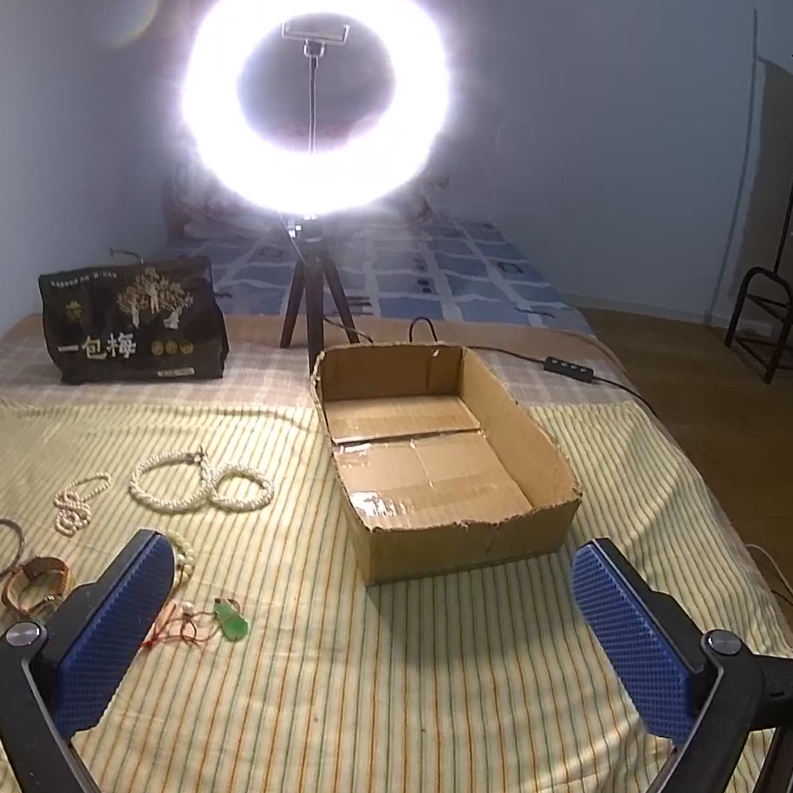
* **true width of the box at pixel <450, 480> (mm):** 183
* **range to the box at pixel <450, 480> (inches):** 16.6
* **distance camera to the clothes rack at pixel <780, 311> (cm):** 139.5
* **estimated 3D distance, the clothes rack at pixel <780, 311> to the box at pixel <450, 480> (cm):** 190.4
